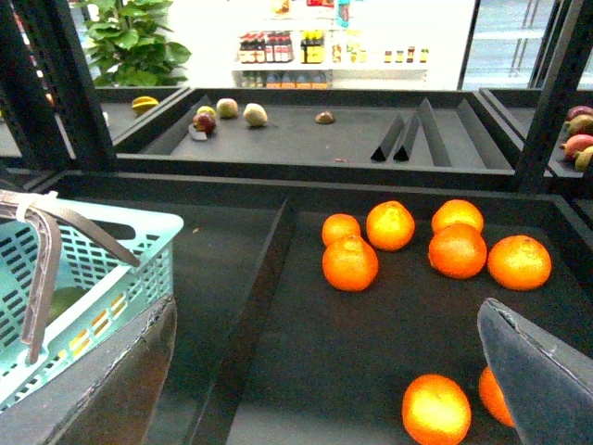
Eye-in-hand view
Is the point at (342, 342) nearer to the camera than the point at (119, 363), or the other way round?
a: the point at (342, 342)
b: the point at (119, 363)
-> b
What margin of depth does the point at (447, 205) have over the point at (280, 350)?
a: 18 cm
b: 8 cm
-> a
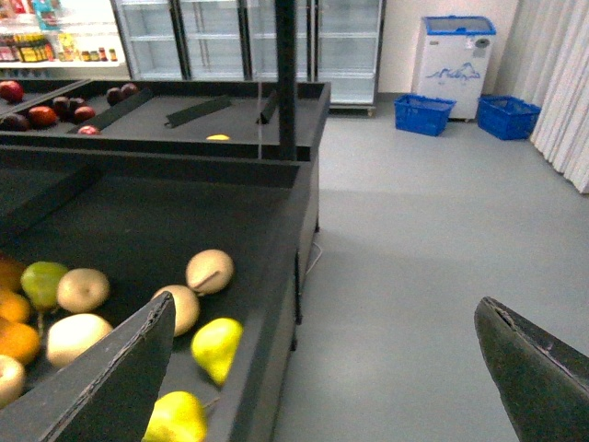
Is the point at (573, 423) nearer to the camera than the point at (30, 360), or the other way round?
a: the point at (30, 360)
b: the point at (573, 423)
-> b
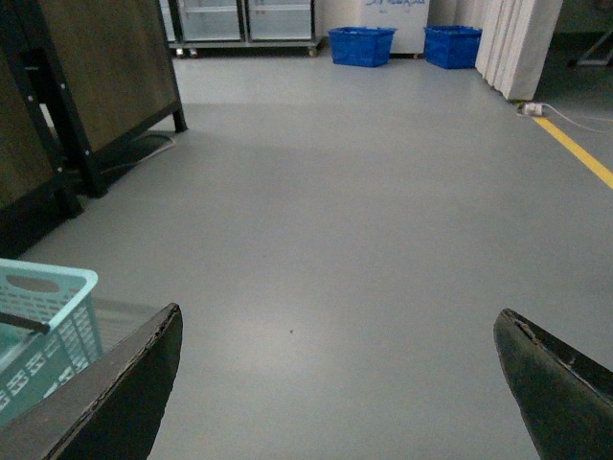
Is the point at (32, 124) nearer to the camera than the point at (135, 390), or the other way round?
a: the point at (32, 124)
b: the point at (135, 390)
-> b
